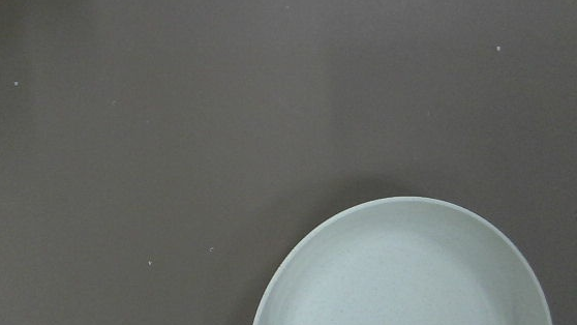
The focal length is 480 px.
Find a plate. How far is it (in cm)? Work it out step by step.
Pixel: (401, 309)
Edge pixels: (259, 304), (547, 304)
Apparent size = 547 - 259 = 288 px
Real size ≈ 20.3 cm
Distance from the camera = focal length × real size / apparent size = 480 × 20.3 / 288 = 33.8 cm
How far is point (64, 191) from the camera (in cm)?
32.8
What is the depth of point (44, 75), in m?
0.332
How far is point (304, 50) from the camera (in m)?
0.356
